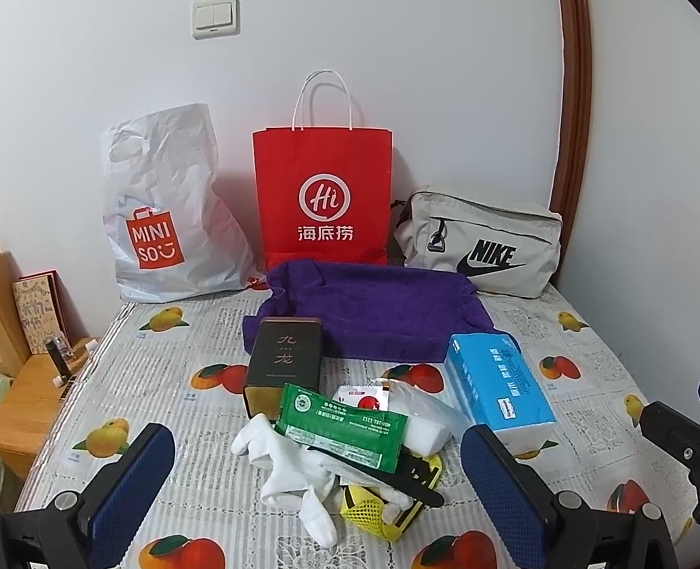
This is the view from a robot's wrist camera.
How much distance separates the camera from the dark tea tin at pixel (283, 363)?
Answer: Around 13.9 inches.
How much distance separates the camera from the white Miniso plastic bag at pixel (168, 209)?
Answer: Around 17.7 inches.
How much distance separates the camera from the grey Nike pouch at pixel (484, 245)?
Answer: Around 24.0 inches.
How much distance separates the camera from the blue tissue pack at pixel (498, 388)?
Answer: Around 13.4 inches.
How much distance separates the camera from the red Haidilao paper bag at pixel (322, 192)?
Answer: Around 22.3 inches.
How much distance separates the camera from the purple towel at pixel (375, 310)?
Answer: Around 21.8 inches.
